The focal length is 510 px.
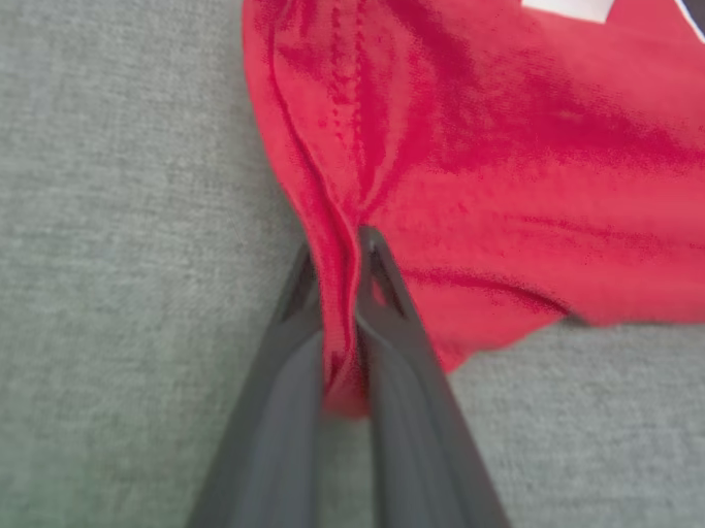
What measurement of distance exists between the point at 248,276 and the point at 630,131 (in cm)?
9.3

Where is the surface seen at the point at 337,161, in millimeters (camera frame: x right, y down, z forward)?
(-3, -21, 100)

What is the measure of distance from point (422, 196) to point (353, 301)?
0.108 ft

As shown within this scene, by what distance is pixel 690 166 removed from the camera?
0.405 ft

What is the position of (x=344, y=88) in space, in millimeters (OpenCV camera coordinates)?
(-2, -36, 101)

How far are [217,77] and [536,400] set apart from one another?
0.094 meters

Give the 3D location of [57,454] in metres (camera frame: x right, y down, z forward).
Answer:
(-0.045, 0.029, 0.080)

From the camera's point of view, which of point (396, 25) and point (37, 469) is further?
point (396, 25)

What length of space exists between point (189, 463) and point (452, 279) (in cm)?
5.7

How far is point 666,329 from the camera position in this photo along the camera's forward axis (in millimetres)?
115

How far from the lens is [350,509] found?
0.289 feet

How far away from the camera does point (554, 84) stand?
0.105 m

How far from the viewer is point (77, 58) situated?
0.325 feet

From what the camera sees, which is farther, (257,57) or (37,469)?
(257,57)

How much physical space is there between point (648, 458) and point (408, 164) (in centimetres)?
7.7

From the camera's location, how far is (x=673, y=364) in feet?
0.367

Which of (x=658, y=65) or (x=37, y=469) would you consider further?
(x=658, y=65)

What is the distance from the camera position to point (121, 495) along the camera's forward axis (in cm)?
8.1

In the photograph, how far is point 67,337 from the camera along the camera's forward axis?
85 mm

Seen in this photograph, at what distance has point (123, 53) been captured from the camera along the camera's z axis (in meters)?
0.102

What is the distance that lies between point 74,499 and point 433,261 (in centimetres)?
7.2
